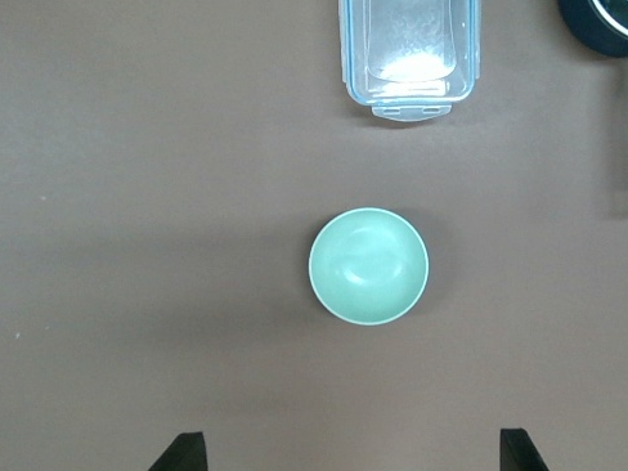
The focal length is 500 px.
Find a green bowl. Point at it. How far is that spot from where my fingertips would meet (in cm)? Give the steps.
Where the fingertips would meet: at (353, 439), depth ≈ 16.4 cm
Green bowl: at (367, 256), depth ≈ 59.3 cm
Ahead = object depth - fingertip depth = 59.3 - 16.4 = 42.9 cm
Right of the fingertips ≈ -1.2 cm
Down from the fingertips ≈ -6.1 cm
Straight-line distance = √(ahead² + right² + down²) = √(42.9² + (-1.2)² + (-6.1)²) = 43.3 cm
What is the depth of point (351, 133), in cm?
57.6
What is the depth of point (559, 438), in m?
0.643
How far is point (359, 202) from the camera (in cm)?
59.0
